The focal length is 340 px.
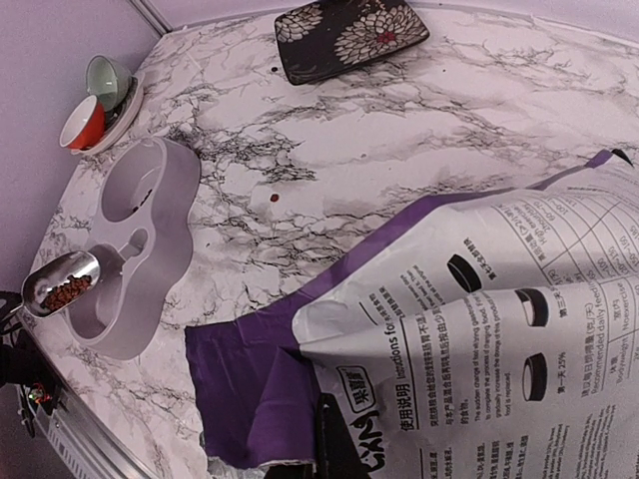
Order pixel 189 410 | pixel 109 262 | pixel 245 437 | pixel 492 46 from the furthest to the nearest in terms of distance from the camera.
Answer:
pixel 109 262 → pixel 492 46 → pixel 189 410 → pixel 245 437

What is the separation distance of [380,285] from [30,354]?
0.612m

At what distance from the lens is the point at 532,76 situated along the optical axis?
1.035ft

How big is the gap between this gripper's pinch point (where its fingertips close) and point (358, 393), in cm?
1.9

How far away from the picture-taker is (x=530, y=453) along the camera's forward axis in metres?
0.095

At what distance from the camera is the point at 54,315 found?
1.506 feet

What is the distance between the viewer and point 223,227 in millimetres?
385

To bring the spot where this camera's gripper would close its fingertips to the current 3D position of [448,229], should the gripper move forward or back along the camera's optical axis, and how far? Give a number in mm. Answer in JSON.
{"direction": "forward", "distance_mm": 33}

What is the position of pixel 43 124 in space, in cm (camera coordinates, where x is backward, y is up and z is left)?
(-53.5, 23.2, 55.3)

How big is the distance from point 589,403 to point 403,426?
0.245ft

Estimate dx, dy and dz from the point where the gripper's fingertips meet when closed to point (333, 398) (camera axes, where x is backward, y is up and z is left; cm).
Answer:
(0.6, 0.7, -0.5)

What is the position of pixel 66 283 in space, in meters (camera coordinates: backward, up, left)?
(-0.336, -0.056, 0.292)

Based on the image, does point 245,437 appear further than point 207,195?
No

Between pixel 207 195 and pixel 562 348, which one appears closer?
pixel 562 348

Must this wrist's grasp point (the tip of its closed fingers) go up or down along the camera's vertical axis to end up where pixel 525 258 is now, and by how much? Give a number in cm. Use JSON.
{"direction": "up", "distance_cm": 4.3}

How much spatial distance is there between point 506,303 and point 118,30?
35.07 inches

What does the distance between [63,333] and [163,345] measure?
9.46 inches

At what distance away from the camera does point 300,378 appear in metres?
0.091

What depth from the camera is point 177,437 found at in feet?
1.016

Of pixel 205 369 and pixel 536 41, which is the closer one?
pixel 205 369

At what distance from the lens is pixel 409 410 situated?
0.103m

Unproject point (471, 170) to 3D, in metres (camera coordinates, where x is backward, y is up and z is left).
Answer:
(-0.306, 0.065, -0.156)

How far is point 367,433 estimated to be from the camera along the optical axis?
102mm

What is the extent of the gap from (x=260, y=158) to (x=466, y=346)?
34.9cm

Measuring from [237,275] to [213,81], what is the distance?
1.124 ft

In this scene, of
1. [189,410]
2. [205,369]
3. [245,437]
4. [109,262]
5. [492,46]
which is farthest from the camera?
[109,262]

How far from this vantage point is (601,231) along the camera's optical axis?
0.108 m
